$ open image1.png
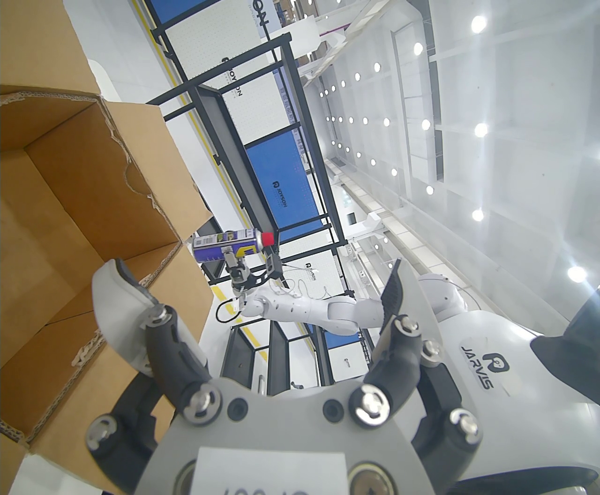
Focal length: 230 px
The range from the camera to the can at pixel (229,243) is 0.53 m.
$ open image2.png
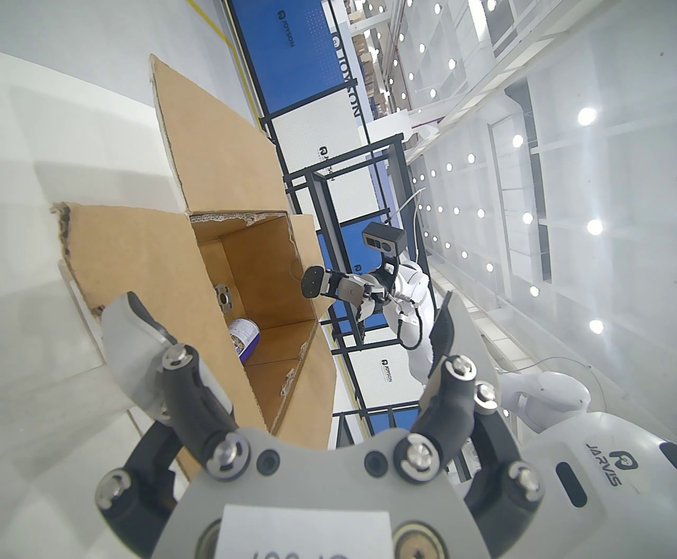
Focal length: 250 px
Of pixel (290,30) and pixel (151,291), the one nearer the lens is pixel (151,291).
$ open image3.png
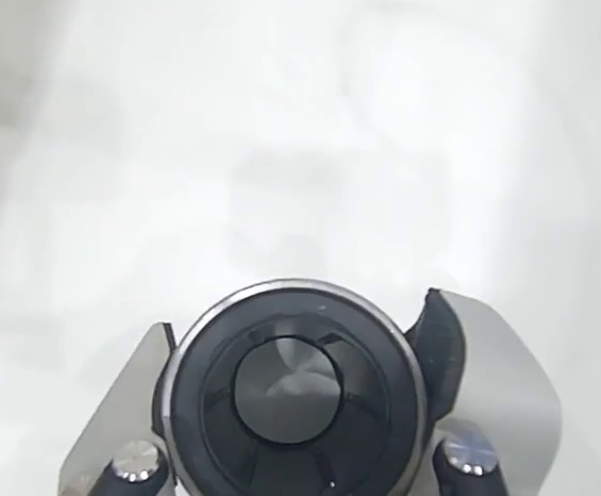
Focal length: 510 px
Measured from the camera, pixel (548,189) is 0.18 m away.
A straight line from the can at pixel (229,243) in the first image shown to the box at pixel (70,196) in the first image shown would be 0.29 m long.
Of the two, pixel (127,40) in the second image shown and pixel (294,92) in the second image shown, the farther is pixel (294,92) in the second image shown.
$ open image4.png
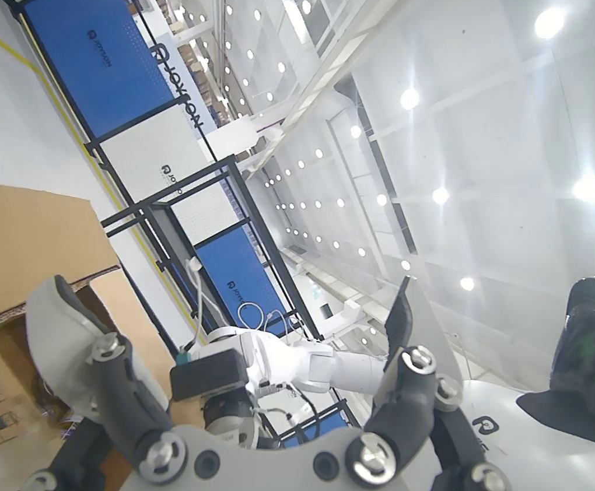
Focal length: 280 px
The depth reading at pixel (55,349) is 0.06 m.
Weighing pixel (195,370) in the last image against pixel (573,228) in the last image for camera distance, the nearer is pixel (195,370) in the last image.
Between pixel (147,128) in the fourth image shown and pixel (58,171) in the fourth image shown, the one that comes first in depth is pixel (58,171) in the fourth image shown.
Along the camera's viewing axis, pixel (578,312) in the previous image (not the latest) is 0.18 m out.
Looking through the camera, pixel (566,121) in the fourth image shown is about 2.92 m away.
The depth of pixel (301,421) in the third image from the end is 0.32 m.
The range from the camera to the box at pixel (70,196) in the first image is 0.33 m.
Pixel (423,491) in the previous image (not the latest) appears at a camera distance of 0.08 m.
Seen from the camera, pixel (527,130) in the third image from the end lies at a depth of 3.95 m.
